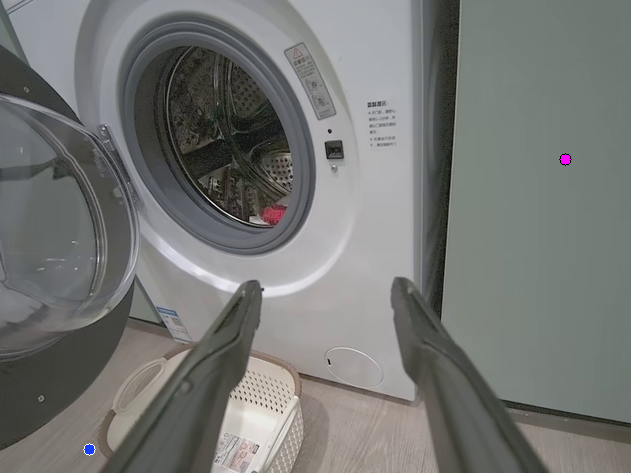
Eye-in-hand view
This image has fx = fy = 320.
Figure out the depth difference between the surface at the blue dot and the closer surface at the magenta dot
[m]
About 0.323 m

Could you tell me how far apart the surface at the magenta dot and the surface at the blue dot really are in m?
About 0.910 m

